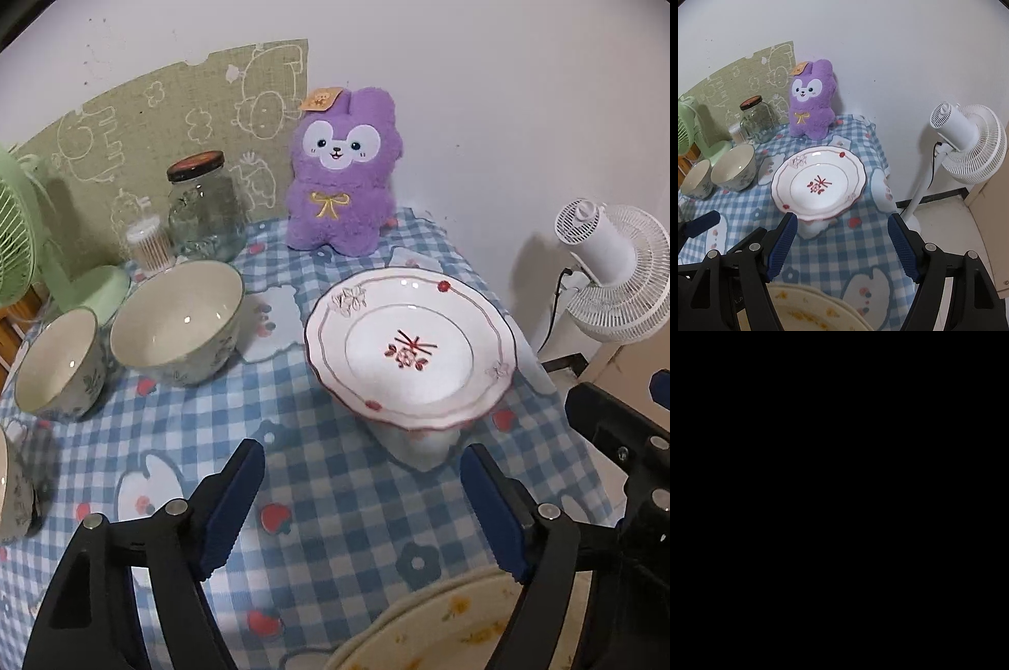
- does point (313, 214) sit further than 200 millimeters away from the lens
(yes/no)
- Yes.
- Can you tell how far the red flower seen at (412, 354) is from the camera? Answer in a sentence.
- Seen from the camera, the red flower seen at (412, 354) lies at a depth of 272 millimeters.
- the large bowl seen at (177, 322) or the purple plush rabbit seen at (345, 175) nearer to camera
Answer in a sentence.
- Between the large bowl seen at (177, 322) and the purple plush rabbit seen at (345, 175), the one that comes first in depth is the large bowl.
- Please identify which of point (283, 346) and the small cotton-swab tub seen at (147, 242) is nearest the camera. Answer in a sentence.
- Of point (283, 346) and the small cotton-swab tub seen at (147, 242), the lower depth value goes to point (283, 346).
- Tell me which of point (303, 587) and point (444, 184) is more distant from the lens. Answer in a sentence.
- Comparing point (444, 184) and point (303, 587), the more distant object is point (444, 184).
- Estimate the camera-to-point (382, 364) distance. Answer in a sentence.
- From the lens, point (382, 364) is about 267 millimeters away.
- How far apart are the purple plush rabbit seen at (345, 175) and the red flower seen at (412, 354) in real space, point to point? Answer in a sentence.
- Between the purple plush rabbit seen at (345, 175) and the red flower seen at (412, 354), the distance is 211 millimeters.
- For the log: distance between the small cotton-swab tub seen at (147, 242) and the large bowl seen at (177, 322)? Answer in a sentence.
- The vector from the small cotton-swab tub seen at (147, 242) to the large bowl seen at (177, 322) has a length of 169 millimeters.
